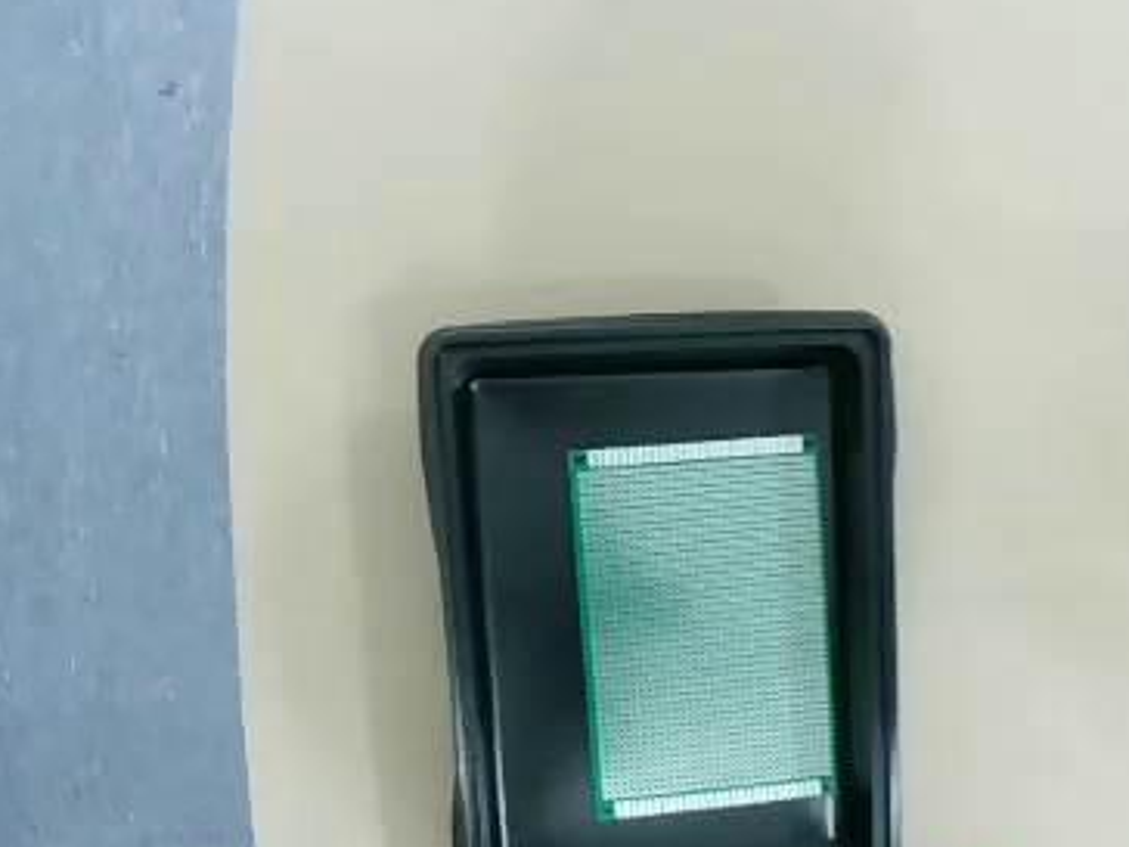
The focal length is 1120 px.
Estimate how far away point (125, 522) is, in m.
1.181
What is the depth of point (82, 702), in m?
1.191
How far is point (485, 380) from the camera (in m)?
0.334
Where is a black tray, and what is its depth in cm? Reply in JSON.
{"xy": [522, 395], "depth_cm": 34.1}
